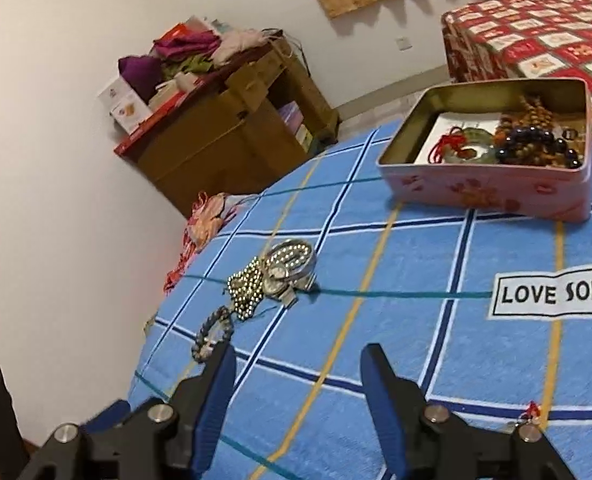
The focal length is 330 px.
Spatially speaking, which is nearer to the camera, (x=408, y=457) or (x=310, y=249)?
(x=408, y=457)

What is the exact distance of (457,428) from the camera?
6.2 cm

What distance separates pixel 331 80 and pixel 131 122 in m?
1.392

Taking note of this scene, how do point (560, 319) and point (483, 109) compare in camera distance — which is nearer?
point (560, 319)

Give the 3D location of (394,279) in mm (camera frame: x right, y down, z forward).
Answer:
(79, 31, 257)

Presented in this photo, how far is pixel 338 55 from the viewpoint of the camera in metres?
1.940

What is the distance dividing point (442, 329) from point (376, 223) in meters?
0.141

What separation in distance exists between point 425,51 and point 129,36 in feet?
5.973

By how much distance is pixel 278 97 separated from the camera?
1.794 metres

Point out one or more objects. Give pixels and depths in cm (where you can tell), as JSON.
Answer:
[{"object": "blue checked cloth", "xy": [410, 357], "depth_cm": 20.0}, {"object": "golden bead necklace", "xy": [247, 288]}, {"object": "pink tin", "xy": [485, 191], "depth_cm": 22.9}, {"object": "grey bead bracelet", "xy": [212, 333]}, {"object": "metal watch", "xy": [289, 266], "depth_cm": 33.9}]

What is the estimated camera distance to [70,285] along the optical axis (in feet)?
3.268

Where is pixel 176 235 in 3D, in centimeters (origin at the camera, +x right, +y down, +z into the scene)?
(-56.9, -2.9, 150.3)

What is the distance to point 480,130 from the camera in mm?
286

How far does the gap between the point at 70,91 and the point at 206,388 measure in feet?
5.291

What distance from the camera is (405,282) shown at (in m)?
0.248

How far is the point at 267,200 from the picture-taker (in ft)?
1.562

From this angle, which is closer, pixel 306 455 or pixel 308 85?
pixel 306 455

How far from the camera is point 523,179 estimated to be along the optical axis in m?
0.193
